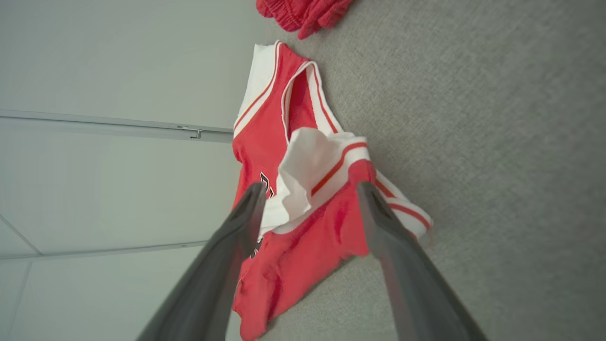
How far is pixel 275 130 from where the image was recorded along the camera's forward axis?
24.4cm

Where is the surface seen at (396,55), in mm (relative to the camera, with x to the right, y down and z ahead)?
(47, -58, 120)

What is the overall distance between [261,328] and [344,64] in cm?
34.2

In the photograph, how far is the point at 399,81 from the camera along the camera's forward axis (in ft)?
0.40

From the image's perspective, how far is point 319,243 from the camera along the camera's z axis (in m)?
0.17

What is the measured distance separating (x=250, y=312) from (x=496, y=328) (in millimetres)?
311

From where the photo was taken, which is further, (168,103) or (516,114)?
(168,103)

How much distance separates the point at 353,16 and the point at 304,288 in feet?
0.71

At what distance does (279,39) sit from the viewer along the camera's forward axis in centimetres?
24.1

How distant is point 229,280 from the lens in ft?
0.23

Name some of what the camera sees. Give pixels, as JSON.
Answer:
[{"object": "jersey", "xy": [313, 208]}]

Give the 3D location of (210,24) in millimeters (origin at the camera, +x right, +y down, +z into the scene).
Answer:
(-236, -361, 584)

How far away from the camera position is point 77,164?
2.293 ft

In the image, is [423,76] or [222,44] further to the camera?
[222,44]

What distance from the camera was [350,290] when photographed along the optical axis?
0.17 metres

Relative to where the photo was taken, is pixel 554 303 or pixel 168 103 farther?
pixel 168 103

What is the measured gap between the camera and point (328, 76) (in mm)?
171

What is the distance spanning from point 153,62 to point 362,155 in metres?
0.69
